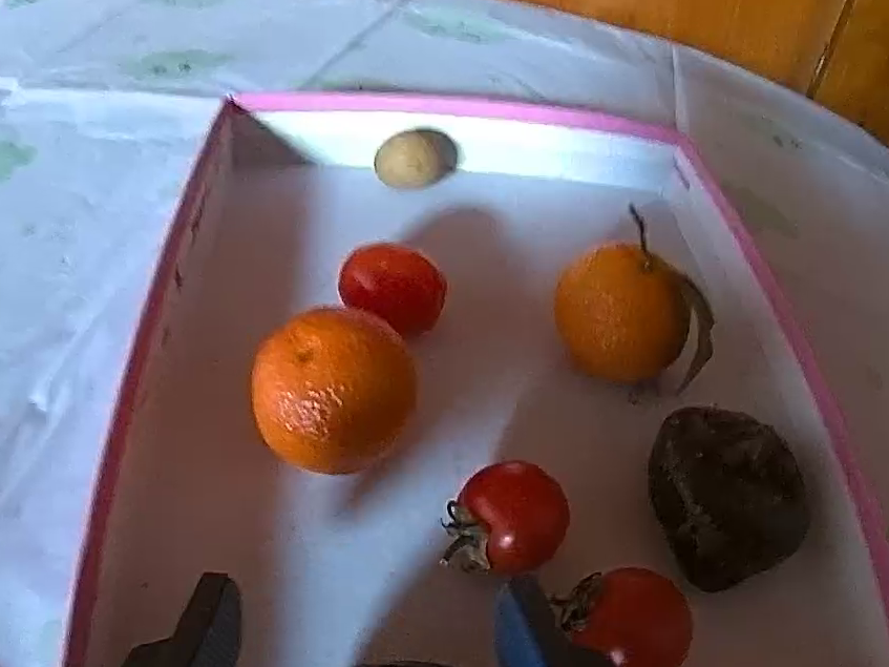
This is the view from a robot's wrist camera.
[request] If a depth cutoff kept only the closer of the small pale yellowish round fruit at (414, 158) and the large orange at (332, 375), would the small pale yellowish round fruit at (414, 158) be cut out?
[reply] yes
[request] If depth is the z coordinate along the optical axis, pointing away from the lens, is the depth of the large orange at (332, 375) lower than that of the small pale yellowish round fruit at (414, 158)?
[reply] yes
